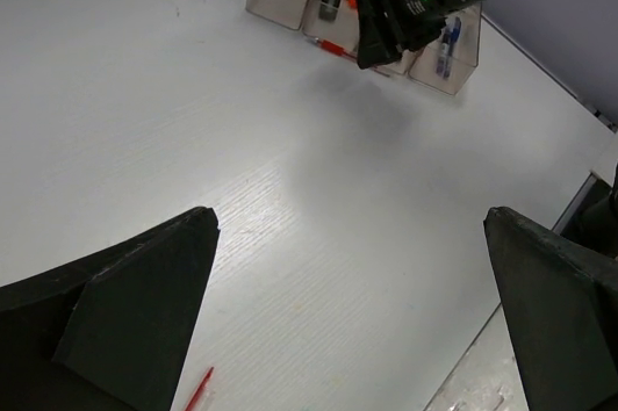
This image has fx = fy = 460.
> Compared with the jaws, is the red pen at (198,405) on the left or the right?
Left
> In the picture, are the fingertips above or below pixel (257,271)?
Above
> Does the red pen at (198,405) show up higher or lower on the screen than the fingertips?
Lower
